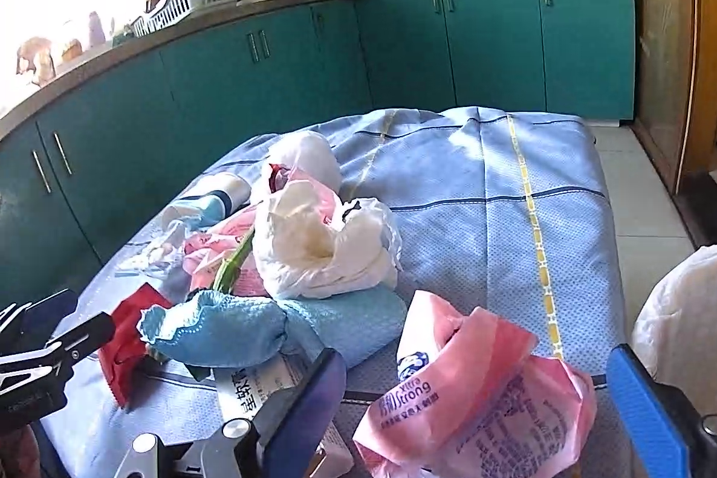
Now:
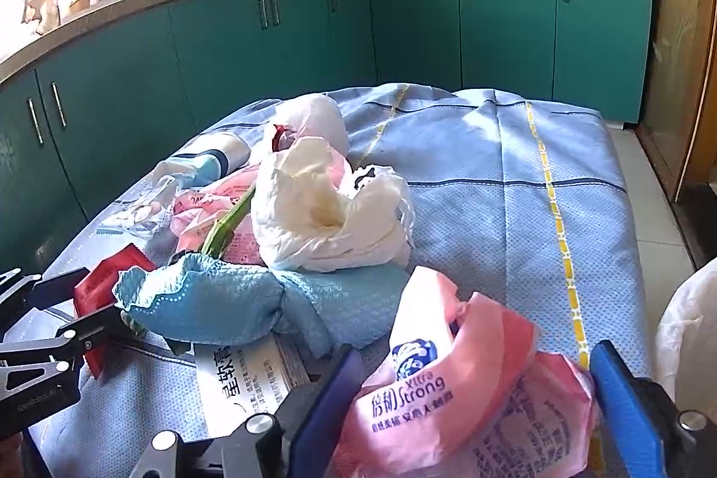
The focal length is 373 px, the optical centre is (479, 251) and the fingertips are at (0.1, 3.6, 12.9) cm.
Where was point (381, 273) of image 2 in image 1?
[371, 295]
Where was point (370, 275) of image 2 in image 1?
[361, 298]
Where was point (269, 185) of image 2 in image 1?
[266, 226]
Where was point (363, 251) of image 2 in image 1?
[353, 277]
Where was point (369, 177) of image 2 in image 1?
[356, 209]
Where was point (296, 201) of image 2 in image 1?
[291, 238]
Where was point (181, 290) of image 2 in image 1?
[198, 323]
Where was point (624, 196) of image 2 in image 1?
[603, 200]
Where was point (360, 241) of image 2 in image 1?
[349, 269]
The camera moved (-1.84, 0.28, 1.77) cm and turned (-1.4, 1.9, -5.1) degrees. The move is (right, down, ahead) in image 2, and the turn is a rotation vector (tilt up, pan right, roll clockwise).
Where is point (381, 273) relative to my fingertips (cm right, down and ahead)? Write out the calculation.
Match in image 1: (371, 295)
Lens distortion: too large to triangulate
Depth by eye ≈ 16.2 cm
Right of the camera ≈ -4.4 cm
Down from the camera ≈ 1.0 cm
From the fingertips = (right, down, depth) − fingertips = (-4.4, 1.0, 16.2) − (0.1, 3.6, 12.9) = (-4.5, -2.6, 3.3) cm
If I closed now, would that point be between the fingertips? no
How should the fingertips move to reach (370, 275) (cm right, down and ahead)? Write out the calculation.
Match in image 1: (361, 298)
Lens distortion: too large to triangulate
Depth by eye ≈ 15.8 cm
Right of the camera ≈ -4.8 cm
Down from the camera ≈ 1.1 cm
From the fingertips = (right, down, depth) − fingertips = (-4.8, 1.1, 15.8) − (0.1, 3.6, 12.9) = (-4.9, -2.5, 2.9) cm
If I closed now, would that point be between the fingertips? no
